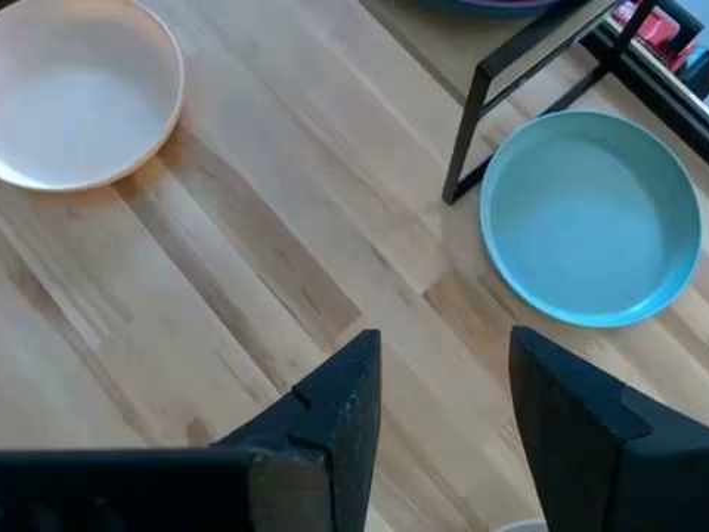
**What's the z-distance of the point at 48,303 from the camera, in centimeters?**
Close to 40.2 cm.

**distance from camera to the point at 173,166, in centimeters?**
Depth: 42.3 cm.

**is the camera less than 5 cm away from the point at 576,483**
no

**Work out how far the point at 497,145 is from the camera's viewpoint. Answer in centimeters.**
That's 41.4 cm.

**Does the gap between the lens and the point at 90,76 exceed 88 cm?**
no

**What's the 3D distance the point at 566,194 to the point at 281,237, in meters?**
My estimate is 0.245 m.

